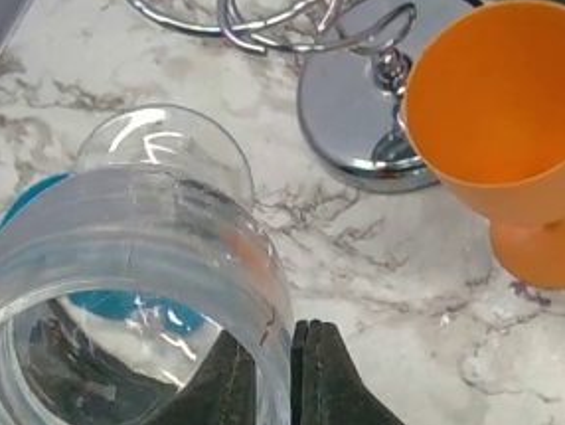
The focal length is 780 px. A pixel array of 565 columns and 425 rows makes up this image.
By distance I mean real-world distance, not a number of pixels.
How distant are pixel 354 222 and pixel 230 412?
40.5 centimetres

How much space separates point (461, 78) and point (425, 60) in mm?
26

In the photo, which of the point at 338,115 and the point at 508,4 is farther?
the point at 338,115

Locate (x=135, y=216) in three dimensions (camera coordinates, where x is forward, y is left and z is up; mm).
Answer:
(140, 26, -1)

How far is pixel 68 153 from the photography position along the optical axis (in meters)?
0.637

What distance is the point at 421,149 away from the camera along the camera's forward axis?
0.317 metres

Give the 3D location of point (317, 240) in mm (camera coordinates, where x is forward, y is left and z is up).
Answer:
(508, -23, -18)

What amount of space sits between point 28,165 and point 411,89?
1.379ft

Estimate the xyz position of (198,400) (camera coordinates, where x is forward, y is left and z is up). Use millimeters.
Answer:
(105, 11, -25)

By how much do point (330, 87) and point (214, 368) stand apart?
41.9 cm

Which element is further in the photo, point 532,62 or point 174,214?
point 532,62

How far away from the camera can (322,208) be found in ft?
1.687

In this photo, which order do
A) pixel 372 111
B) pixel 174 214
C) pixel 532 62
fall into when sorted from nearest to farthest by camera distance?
1. pixel 174 214
2. pixel 532 62
3. pixel 372 111

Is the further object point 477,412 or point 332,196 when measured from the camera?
point 332,196

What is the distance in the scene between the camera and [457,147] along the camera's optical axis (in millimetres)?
355

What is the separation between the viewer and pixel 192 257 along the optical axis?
0.430 ft

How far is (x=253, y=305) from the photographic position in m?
0.130

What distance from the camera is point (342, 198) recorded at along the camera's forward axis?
51.1 centimetres

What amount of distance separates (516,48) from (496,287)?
160mm

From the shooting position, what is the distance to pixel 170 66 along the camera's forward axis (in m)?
0.620

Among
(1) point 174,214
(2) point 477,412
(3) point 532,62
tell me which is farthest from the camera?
(2) point 477,412

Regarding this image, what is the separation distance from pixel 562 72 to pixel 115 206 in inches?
9.93

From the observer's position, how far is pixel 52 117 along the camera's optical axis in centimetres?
66.0
